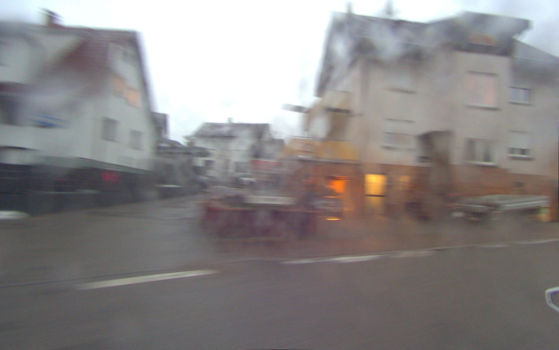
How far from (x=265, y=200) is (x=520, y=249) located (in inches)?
239

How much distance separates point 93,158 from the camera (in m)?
13.3

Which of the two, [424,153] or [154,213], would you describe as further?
[424,153]

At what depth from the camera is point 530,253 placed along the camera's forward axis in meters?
6.49

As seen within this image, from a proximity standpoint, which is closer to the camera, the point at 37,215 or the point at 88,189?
the point at 37,215

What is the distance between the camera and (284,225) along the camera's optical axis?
722 centimetres

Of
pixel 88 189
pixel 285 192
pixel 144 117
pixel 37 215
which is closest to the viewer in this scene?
pixel 285 192

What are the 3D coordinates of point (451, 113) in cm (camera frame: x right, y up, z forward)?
(792, 286, 1336)

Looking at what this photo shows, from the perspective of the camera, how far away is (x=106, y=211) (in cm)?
990

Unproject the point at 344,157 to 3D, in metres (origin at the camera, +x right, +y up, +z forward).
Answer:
(3.07, 0.95, 14.03)

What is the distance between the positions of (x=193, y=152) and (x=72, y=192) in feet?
28.4

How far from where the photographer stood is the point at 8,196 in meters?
8.28

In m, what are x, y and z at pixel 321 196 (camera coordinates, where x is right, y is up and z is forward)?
(1.73, -0.79, 12.36)

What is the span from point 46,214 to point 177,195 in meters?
7.97

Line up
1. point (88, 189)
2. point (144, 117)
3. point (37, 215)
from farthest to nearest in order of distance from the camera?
point (144, 117) → point (88, 189) → point (37, 215)

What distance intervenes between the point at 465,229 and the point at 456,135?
548cm

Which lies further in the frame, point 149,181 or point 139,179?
point 149,181

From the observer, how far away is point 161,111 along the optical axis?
1940 inches

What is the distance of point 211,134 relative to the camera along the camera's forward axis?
38.4m

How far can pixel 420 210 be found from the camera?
12.7m

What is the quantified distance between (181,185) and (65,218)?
29.4 feet

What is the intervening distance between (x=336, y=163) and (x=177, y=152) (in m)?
11.6

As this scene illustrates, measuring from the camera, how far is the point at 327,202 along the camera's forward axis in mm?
12259
